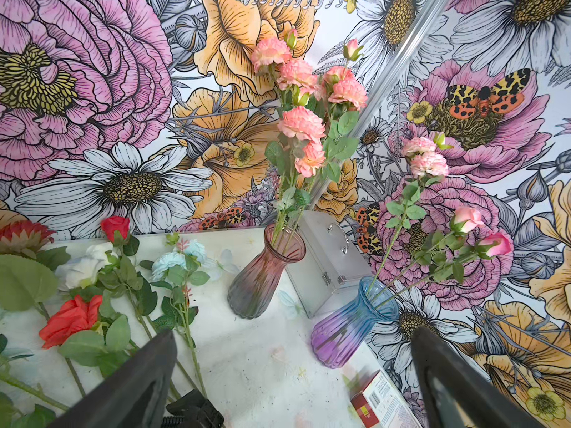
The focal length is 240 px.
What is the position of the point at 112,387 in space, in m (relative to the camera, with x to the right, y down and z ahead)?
(-0.046, 0.044, 0.068)

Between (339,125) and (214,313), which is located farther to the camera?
(214,313)

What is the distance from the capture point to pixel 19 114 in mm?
361

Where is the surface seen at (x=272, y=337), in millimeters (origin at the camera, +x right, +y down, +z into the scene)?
(-31, 277, 586)

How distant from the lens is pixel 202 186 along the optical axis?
24.85 inches

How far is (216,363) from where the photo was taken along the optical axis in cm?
49.1

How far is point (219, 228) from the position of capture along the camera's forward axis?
782 mm

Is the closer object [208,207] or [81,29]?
[81,29]

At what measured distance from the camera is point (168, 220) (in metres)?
0.651

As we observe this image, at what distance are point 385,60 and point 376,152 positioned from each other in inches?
9.62

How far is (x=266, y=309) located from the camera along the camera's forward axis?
0.636 meters

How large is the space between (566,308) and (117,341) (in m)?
0.858

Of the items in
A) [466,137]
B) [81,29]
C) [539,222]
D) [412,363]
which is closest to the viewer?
[81,29]

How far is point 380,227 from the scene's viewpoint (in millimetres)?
751

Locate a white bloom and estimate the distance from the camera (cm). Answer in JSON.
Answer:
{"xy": [80, 267], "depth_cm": 43.8}

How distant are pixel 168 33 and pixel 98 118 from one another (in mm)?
178

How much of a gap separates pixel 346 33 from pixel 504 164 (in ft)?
1.538

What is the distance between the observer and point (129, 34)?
0.364 meters
